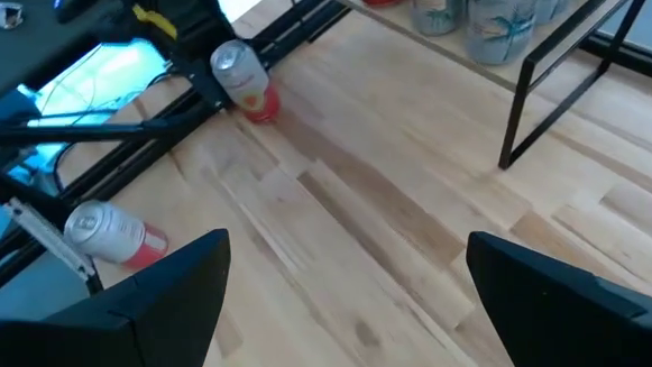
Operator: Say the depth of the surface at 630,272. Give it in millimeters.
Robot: approximately 364 mm
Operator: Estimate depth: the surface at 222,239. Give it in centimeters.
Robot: approximately 9.8 cm
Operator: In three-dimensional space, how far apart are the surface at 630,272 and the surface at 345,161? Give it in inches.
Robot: approximately 13.4 in
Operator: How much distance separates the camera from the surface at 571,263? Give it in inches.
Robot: approximately 15.0 in
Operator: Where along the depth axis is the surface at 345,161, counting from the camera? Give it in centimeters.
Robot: approximately 51.9 cm
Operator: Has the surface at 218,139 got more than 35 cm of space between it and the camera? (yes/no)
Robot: yes
